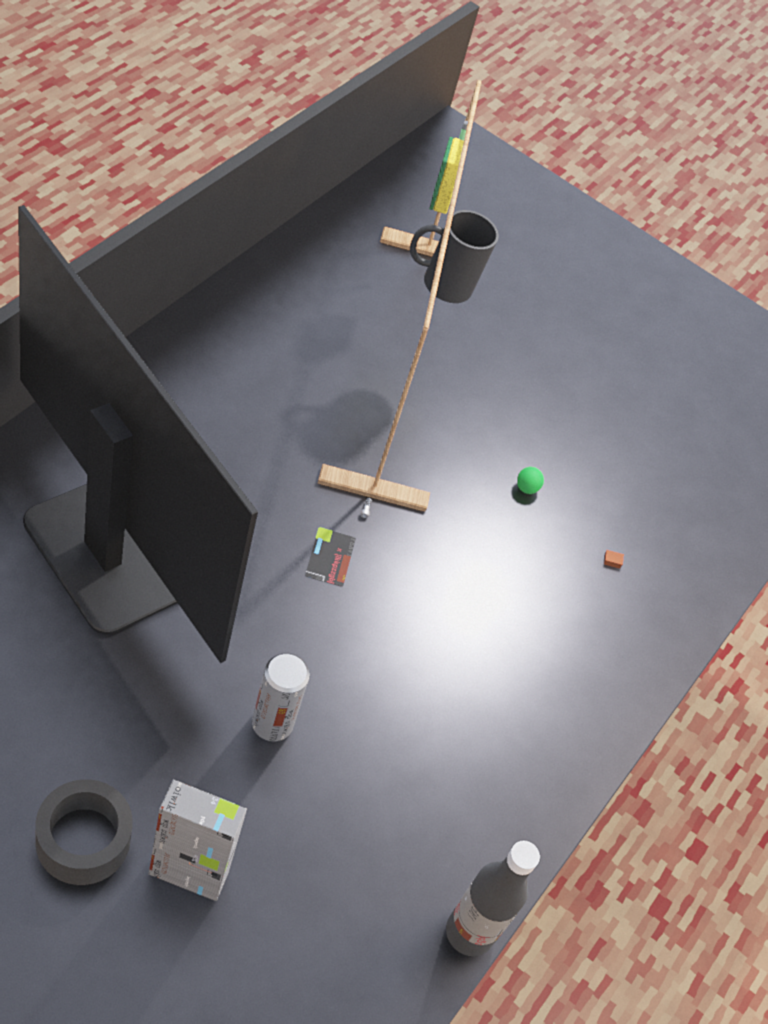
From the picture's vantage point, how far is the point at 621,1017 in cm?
257.9

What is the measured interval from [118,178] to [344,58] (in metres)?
0.901

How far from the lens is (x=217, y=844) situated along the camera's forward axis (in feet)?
4.821

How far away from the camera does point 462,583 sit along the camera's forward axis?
75.62 inches

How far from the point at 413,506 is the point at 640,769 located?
1.183 meters

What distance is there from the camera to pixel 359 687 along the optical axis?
1791 mm

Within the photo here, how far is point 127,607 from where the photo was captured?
1.781 meters

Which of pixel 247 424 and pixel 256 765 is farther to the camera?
pixel 247 424

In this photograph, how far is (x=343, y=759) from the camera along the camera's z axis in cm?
172.6

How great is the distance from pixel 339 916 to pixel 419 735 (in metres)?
0.263

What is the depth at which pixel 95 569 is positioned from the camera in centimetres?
180.4

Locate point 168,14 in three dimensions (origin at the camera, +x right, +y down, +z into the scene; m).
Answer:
(-0.636, -1.468, 4.088)

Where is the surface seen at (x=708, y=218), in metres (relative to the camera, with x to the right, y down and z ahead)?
(0.944, -0.854, 4.031)

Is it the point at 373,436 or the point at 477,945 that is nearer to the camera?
the point at 477,945

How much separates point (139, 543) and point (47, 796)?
336 mm

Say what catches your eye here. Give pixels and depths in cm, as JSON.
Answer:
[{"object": "card", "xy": [330, 557], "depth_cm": 190.1}, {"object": "block", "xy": [613, 559], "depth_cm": 198.5}]

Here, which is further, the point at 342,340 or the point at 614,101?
the point at 614,101

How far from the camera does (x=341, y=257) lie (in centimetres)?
225.5
